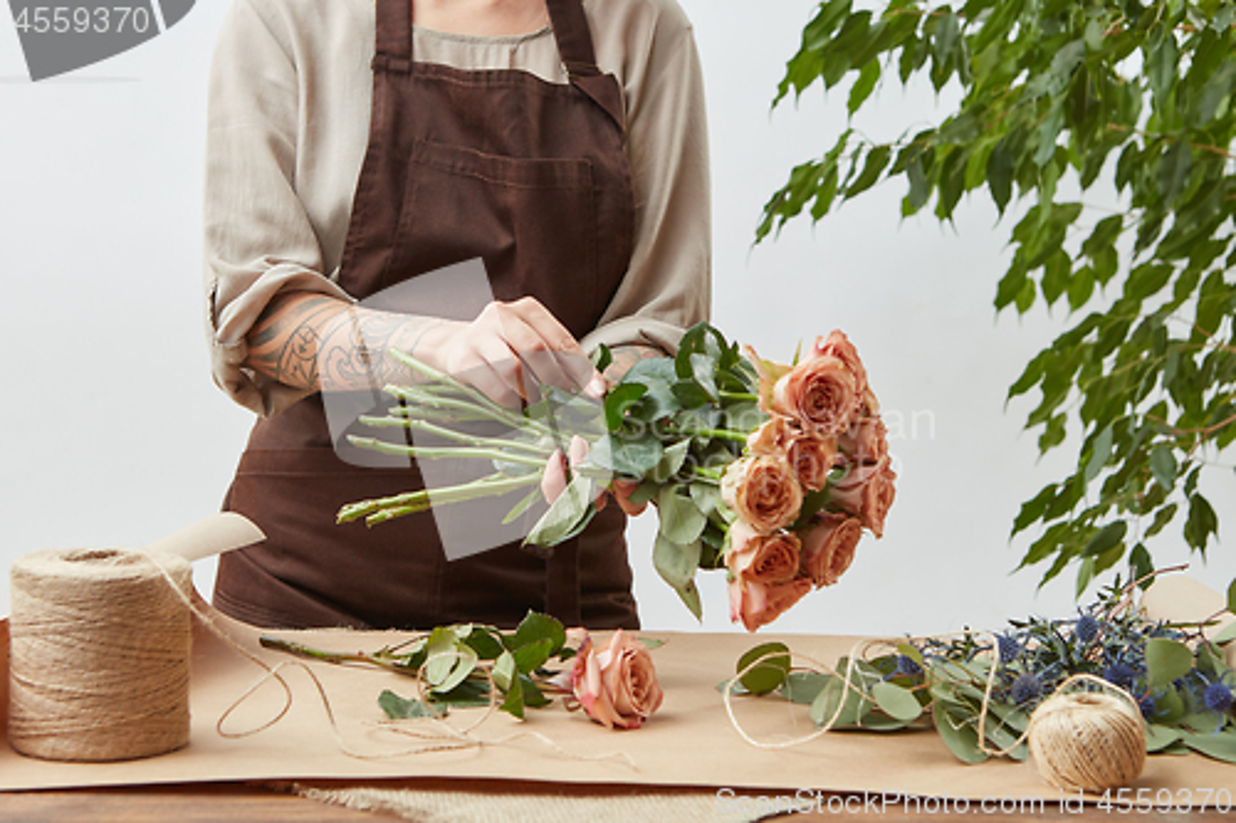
* **real distance the bouquet of roses located at [681, 458] to the ball of jute twine located at [1088, 737]:** 1 ft
* **depth to the ball of jute twine located at [1088, 737]:** 3 ft
* **distance the surface at [540, 134] to the surface at [713, 379]:** 2 ft
* **estimated depth of the bouquet of roses:** 4 ft
* **more distant: the surface at [540, 134] or the surface at [475, 391]:** The surface at [540, 134]
* **viewer distance to the surface at [713, 379]:** 4 ft
* **the surface at [468, 362] observed depth:** 4 ft
